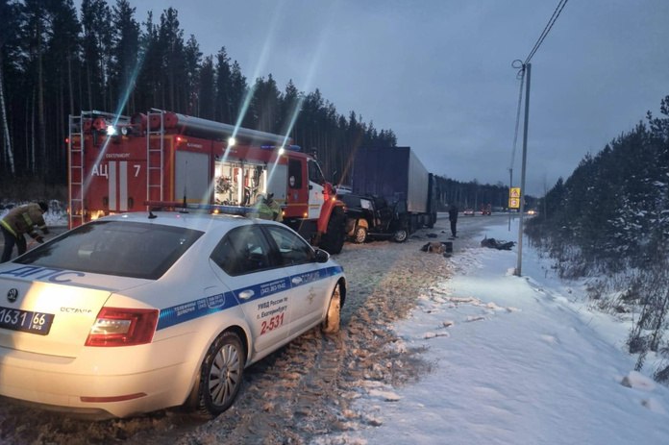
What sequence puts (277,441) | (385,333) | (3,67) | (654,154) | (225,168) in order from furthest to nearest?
(3,67) → (654,154) → (225,168) → (385,333) → (277,441)

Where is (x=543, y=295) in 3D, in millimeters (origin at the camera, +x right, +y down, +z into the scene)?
(4339, 1516, 9802)

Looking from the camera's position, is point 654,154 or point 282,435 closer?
point 282,435

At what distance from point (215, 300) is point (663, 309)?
8.41 m

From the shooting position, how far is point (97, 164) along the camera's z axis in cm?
978

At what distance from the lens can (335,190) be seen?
14.9 meters

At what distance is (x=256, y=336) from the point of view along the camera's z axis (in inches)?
158

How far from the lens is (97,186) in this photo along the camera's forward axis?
9.85 m

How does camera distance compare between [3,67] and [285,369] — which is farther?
[3,67]

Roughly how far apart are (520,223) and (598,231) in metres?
8.59

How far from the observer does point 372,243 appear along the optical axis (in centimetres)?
1934

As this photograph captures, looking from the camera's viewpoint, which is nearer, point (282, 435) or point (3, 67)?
point (282, 435)

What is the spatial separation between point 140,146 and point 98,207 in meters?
1.63

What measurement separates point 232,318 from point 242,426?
30.9 inches

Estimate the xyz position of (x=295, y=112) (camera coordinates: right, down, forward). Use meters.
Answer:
(-4.79, -13.48, 58.18)

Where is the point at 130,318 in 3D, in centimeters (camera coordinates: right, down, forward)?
(-125, 59, 290)

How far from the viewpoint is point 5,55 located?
3409 cm

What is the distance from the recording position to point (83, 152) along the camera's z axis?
9770mm

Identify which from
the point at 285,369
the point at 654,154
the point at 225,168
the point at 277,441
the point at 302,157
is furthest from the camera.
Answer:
the point at 654,154

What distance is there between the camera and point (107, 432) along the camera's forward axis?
10.8 ft

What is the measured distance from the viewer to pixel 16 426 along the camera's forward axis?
3294 mm

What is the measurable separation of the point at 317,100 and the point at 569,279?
58.5 metres

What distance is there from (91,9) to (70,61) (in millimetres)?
4839
